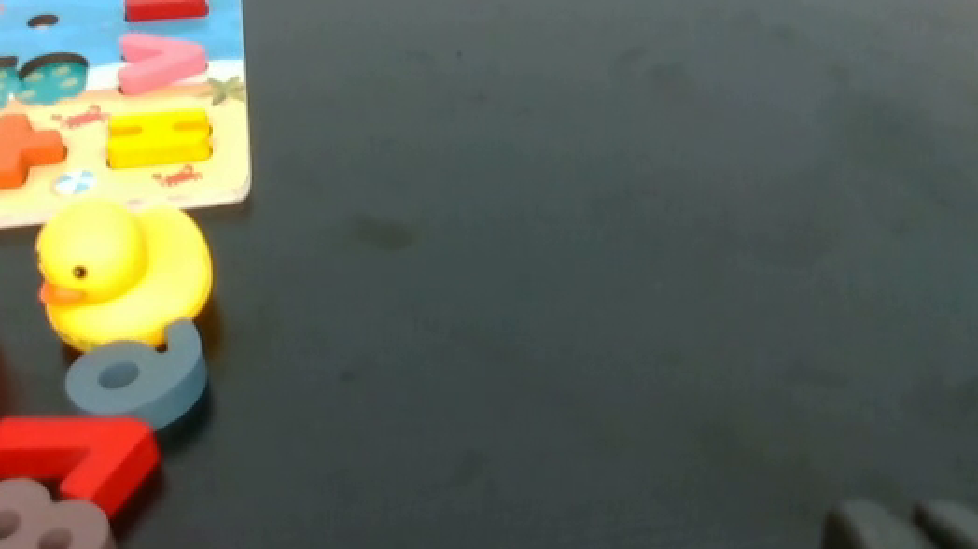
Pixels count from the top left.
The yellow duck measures 4.3 cm across.
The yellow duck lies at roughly 29.8 cm from the camera.
